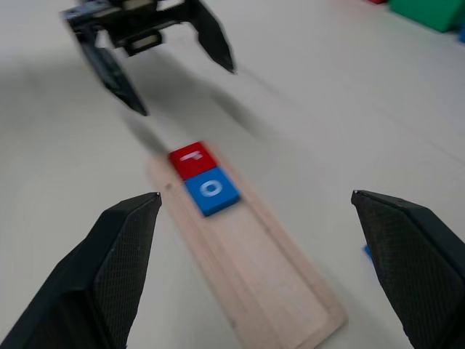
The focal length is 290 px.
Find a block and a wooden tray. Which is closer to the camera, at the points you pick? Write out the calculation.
Block: pixel (212, 190), depth ≈ 21.4 cm
Wooden tray: pixel (278, 303), depth ≈ 16.9 cm
Compare the depths: 16.9 < 21.4
Closer to the camera: wooden tray
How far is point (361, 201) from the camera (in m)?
0.099
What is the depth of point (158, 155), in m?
0.247
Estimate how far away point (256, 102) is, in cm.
29.7
